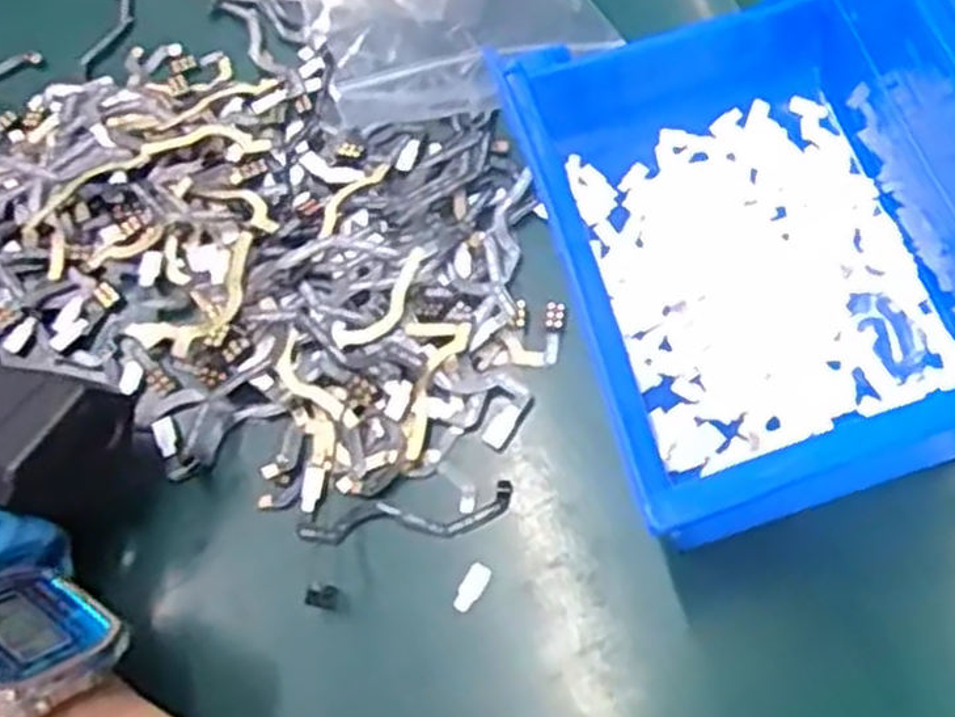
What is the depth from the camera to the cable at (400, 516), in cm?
24.9
